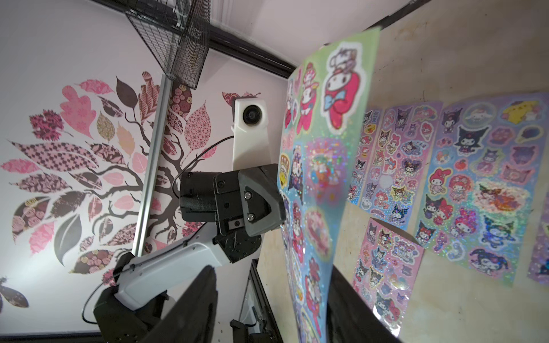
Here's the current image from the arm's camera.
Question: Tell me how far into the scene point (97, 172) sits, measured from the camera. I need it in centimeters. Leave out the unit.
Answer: 61.4

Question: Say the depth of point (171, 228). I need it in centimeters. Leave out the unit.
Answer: 70.8

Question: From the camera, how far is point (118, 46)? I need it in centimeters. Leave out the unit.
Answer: 58.4

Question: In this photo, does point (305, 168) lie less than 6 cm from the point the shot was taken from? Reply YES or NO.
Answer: NO

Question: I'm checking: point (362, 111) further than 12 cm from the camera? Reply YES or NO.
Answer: NO

